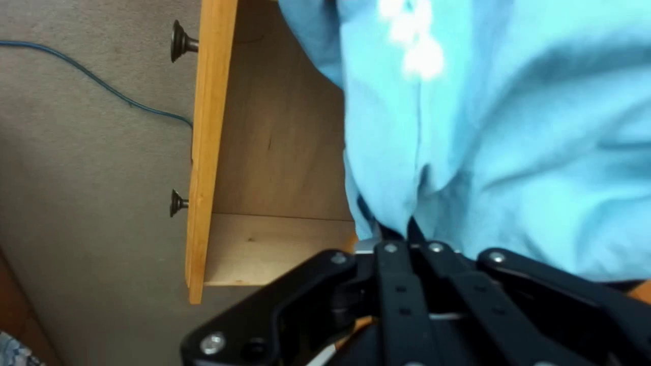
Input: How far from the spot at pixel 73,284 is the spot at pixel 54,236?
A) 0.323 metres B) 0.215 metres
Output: A) 0.323 metres
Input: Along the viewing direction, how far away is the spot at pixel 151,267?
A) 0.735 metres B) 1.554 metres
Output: B) 1.554 metres
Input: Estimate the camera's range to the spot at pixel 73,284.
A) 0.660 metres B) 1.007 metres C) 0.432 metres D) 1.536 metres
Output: D) 1.536 metres
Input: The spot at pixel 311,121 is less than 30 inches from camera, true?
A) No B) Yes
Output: B) Yes
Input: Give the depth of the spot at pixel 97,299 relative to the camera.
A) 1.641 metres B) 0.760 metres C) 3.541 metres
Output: A) 1.641 metres
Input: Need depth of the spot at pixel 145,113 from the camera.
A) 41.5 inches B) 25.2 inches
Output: A) 41.5 inches
